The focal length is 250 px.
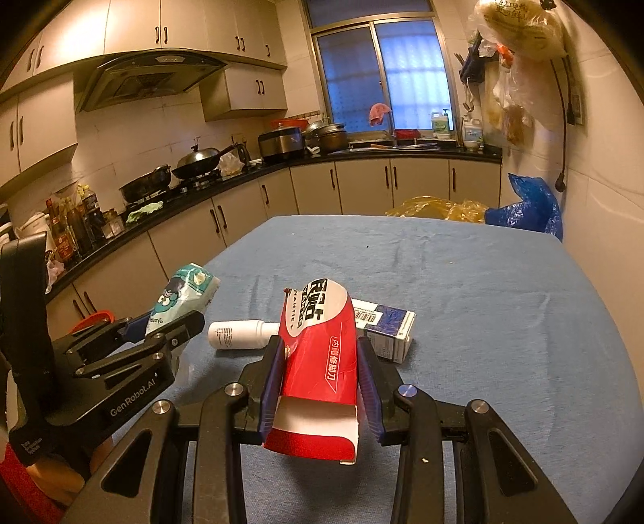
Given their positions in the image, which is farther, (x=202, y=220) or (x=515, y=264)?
(x=202, y=220)

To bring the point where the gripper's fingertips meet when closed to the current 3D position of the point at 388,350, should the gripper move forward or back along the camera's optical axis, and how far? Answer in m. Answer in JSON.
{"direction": "forward", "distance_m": 0.074}

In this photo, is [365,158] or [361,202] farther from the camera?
[361,202]

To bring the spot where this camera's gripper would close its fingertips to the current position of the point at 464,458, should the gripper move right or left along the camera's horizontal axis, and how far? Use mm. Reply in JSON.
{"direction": "right", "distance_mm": 43}

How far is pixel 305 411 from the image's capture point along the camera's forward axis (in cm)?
9.8

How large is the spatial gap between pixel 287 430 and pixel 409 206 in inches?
38.90

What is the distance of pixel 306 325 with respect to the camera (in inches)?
4.47

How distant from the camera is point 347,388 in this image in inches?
3.82

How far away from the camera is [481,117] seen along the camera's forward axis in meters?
1.191

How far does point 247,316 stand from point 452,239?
14.09 inches

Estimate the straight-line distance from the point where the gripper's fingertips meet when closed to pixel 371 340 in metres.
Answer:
0.093

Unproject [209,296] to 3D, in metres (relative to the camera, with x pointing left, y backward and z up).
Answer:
(0.089, -0.191, -0.016)

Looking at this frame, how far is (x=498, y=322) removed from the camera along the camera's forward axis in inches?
8.48

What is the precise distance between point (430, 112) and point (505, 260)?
1982mm

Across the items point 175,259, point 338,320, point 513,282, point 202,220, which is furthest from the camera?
point 202,220

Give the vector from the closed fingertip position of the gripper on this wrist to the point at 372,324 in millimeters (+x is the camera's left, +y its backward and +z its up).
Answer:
(-46, -78, -4)

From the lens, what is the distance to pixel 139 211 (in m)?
0.843

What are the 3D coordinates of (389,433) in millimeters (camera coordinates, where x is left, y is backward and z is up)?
(-22, -61, -47)

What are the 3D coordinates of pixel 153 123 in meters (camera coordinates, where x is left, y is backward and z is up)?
(1.073, -1.103, 1.009)

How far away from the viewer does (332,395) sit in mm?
93

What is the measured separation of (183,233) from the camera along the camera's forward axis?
999mm

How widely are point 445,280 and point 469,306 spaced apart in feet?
0.192

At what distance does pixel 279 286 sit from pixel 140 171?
4.801 feet

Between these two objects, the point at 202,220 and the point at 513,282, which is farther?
the point at 202,220

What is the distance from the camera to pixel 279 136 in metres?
1.526

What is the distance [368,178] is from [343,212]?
1.044ft

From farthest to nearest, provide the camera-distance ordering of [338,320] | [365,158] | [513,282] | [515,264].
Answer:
[365,158], [515,264], [513,282], [338,320]
